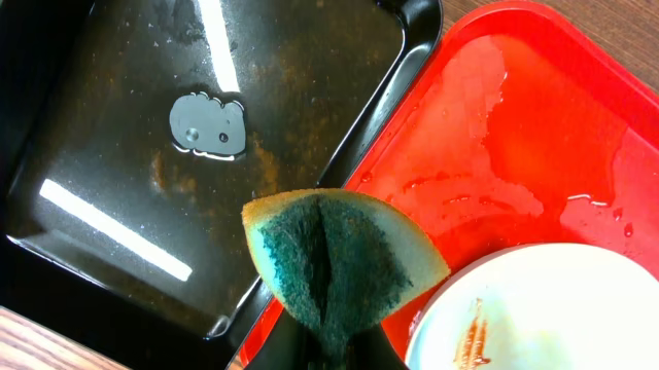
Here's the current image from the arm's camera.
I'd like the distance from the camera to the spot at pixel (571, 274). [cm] 21.9
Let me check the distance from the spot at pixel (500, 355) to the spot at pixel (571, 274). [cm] 7.4
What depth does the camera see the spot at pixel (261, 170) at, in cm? 21.6
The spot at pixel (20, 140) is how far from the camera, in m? 0.205
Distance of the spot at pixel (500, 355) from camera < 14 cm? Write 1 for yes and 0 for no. 0
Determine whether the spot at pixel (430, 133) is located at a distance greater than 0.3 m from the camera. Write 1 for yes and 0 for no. 0
